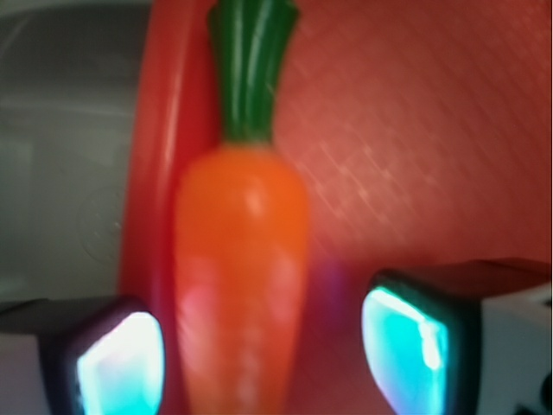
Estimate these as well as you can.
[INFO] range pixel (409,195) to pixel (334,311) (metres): 0.046
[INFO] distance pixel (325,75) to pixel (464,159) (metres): 0.056
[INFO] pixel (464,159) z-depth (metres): 0.094
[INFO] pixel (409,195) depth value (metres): 0.094
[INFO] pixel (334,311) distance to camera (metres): 0.095
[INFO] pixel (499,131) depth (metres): 0.093
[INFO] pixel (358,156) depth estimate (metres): 0.094
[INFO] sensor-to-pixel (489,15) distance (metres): 0.091
